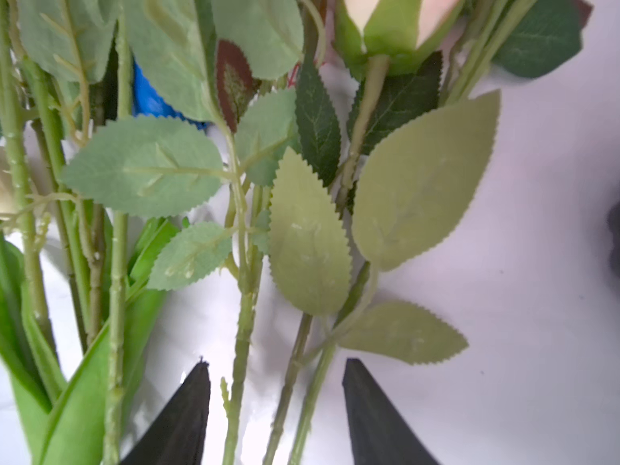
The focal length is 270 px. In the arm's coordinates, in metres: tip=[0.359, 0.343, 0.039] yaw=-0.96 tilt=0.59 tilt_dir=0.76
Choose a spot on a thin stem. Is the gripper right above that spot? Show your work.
Thin stem: at (378, 65)
Spot straight below the gripper: (281, 359)
Gap right in the image ≈ 0.034 m
Gap up in the image ≈ 0.099 m
Image right, in the arm's axes = (cos(yaw), sin(yaw)) = (cos(-0.96), sin(-0.96)) = (0.574, -0.819)
Image up, in the arm's axes = (-sin(yaw), cos(yaw)) = (0.819, 0.574)
Move = gap right * image right + gap up * image up = 0.034 * (0.574, -0.819) + 0.099 * (0.819, 0.574) = (0.101, 0.029) m
Goal = tip + move = (0.359, 0.343) + (0.101, 0.029) = (0.460, 0.372) m
Length of the move = sqrt(0.101^2 + 0.029^2) = 0.105 m
Lined up (within 0.02 m)? 0.105 >= 0.02, so no
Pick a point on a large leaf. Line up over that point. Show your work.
Large leaf: at (311, 262)
Spot straight below the gripper: (281, 359)
Gap right in the image ≈ 0.012 m
Gap up in the image ≈ 0.040 m
Image right, in the arm's axes = (cos(yaw), sin(yaw)) = (cos(-0.96), sin(-0.96)) = (0.574, -0.819)
Image up, in the arm's axes = (-sin(yaw), cos(yaw)) = (0.819, 0.574)
Move = gap right * image right + gap up * image up = 0.012 * (0.574, -0.819) + 0.040 * (0.819, 0.574) = (0.040, 0.013) m
Goal = tip + move = (0.359, 0.343) + (0.040, 0.013) = (0.399, 0.356) m
Length of the move = sqrt(0.040^2 + 0.013^2) = 0.042 m
Already lined up (within 0.02 m)? 0.042 >= 0.02, so no
